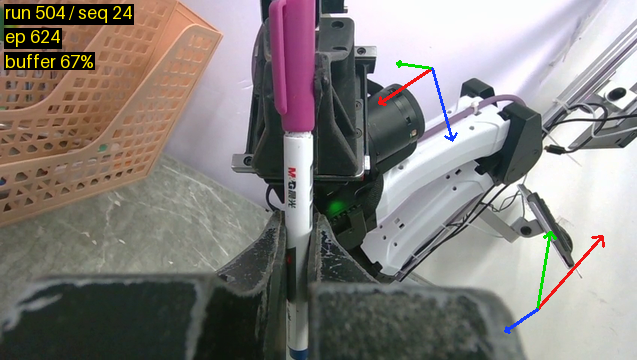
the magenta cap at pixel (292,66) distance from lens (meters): 0.10
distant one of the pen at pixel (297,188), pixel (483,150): pixel (483,150)
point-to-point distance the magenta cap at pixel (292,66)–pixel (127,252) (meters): 0.41
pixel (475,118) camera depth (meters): 0.36
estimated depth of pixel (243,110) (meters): 0.67
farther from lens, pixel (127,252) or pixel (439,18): pixel (439,18)
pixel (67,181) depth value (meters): 0.39
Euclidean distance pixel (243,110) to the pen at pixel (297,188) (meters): 0.60
